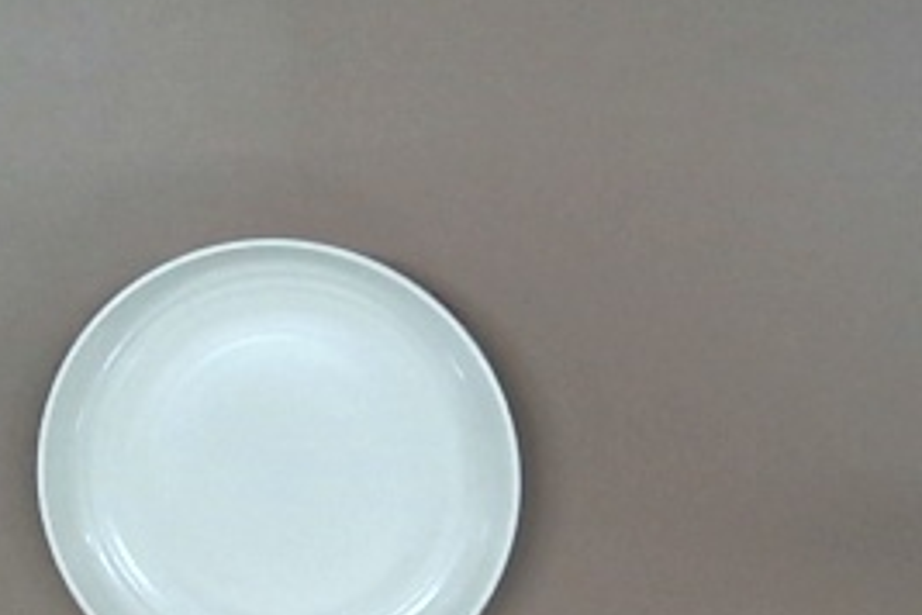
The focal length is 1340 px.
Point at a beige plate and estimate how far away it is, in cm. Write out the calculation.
Position in the image: (277, 481)
Edge pixels: (36, 476), (523, 476)
Size in pixels = 523 - 36 = 487 px
Real size: about 20.1 cm
Depth = focal length * real size / size in pixels = 1340 * 20.1 / 487 = 55.3 cm
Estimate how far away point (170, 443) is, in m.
0.564
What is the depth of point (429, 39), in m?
0.534
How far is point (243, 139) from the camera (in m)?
0.545
